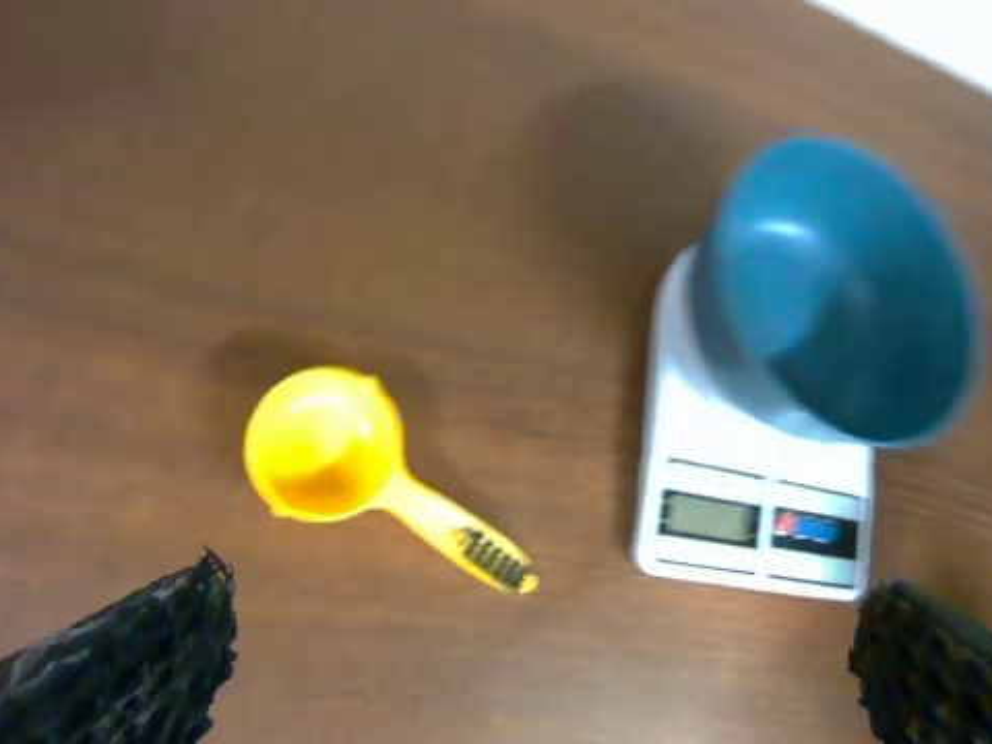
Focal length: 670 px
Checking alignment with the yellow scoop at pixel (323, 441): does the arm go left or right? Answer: Left.
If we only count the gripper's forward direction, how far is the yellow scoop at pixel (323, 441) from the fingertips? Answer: 193 millimeters.
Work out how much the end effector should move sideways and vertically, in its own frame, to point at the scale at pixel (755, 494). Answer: Right: 113 millimeters and down: 158 millimeters.
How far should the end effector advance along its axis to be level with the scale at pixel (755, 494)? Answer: 243 millimeters.
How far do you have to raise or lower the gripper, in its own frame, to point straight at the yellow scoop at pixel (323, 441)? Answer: Down: 92 millimeters.
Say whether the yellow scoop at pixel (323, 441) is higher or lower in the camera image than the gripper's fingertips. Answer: Higher.
